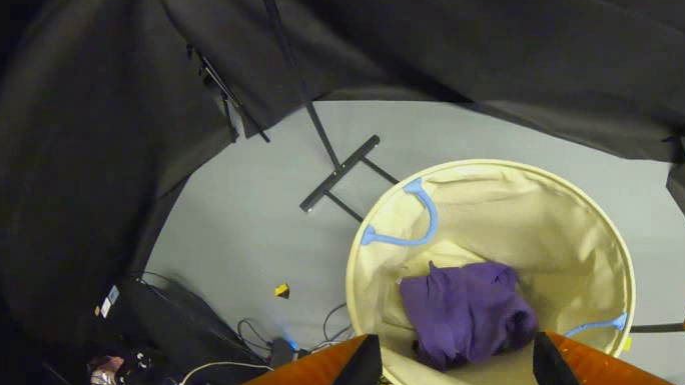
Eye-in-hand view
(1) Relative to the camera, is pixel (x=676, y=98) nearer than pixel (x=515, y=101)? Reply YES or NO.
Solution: YES
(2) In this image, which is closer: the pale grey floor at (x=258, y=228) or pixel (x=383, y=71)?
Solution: pixel (x=383, y=71)
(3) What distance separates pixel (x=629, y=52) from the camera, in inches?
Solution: about 13.9 inches
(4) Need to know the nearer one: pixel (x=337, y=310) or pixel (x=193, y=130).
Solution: pixel (x=337, y=310)
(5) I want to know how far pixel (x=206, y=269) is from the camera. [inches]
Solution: about 33.6 inches
